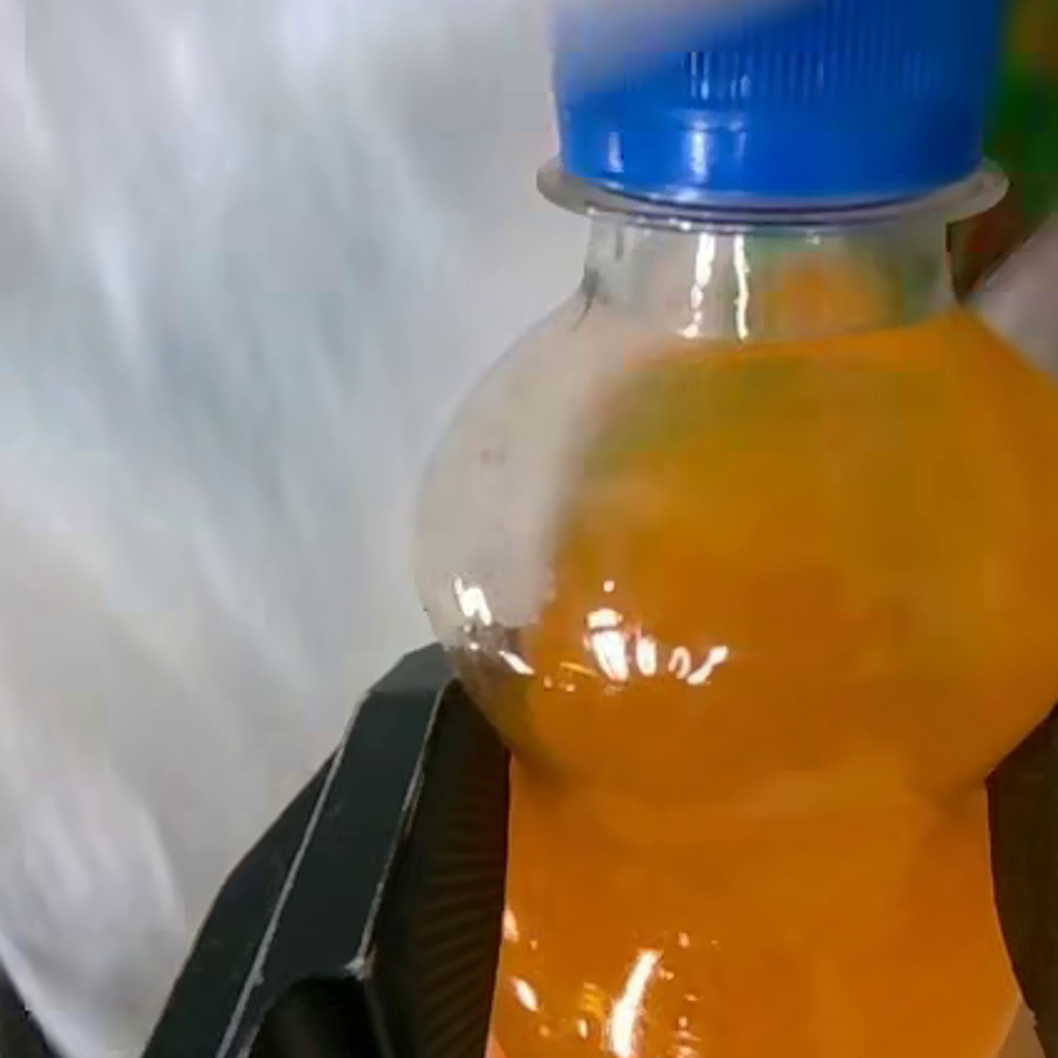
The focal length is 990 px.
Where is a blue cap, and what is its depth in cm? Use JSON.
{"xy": [844, 96], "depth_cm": 5.9}
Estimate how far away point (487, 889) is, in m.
0.08
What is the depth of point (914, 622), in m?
0.07
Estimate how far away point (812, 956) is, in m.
0.08
